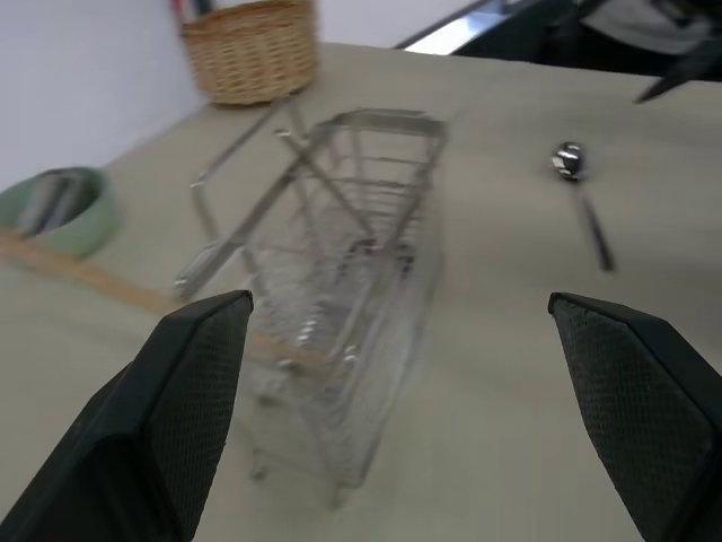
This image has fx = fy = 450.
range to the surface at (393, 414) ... 291 mm
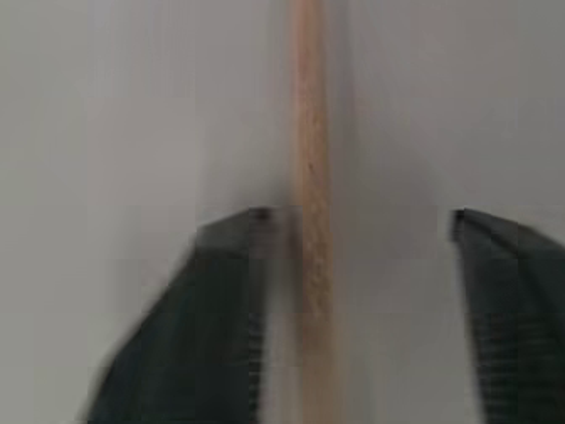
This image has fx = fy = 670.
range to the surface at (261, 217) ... 102 mm
